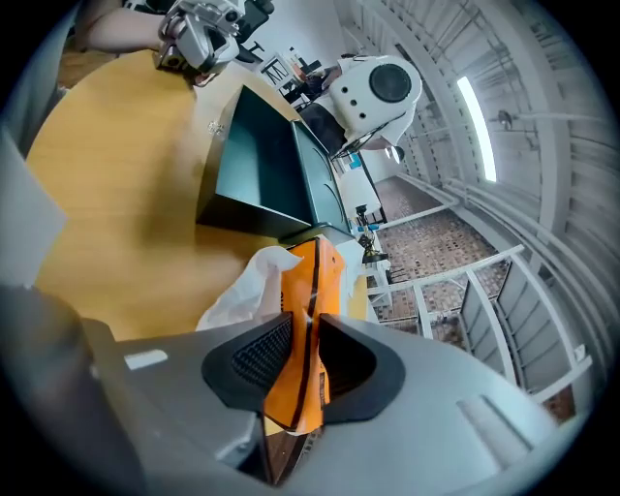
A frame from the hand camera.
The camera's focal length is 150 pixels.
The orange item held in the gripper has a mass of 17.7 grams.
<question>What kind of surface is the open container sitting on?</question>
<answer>It is sitting on a light brown, wood-coloured table.</answer>
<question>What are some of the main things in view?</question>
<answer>Robot gripper, orange item, dark green box, white crumpled material, wooden table, white robot</answer>
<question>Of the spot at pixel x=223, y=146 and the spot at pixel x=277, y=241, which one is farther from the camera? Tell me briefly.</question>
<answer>That's the spot at pixel x=277, y=241.</answer>
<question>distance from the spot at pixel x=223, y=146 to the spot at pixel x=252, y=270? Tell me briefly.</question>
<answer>Estimated: 4.3 in.</answer>
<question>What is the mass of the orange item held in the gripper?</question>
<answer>The orange item has a mass of 17.7 grams.</answer>
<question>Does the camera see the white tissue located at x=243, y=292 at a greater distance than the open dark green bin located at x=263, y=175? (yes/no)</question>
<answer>No.</answer>
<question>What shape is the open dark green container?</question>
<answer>Rectangular box</answer>
